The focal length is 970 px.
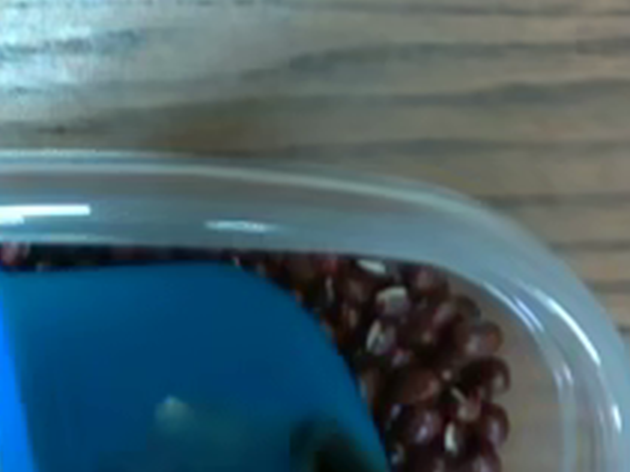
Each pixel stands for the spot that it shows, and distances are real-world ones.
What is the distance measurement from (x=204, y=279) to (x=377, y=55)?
7.9 cm

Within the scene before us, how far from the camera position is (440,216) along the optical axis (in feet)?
0.473

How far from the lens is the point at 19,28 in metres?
0.195

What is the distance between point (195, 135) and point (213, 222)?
0.070m

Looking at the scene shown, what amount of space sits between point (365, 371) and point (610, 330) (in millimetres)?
40

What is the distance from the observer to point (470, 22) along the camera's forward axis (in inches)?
8.29

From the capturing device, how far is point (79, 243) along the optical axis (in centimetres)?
14.0

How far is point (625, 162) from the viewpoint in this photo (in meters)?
0.221

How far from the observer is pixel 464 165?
0.215 meters

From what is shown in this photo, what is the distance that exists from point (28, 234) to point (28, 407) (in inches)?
0.99

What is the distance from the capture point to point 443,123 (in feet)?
0.700

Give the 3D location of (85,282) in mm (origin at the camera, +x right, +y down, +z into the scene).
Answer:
(-35, 7, 144)

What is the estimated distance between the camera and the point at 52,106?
0.199m

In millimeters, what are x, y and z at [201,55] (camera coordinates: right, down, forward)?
(-24, -38, 203)

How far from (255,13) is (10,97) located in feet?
0.178

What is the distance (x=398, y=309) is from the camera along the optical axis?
16.7cm

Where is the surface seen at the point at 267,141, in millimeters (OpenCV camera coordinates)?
(-11, -20, 208)
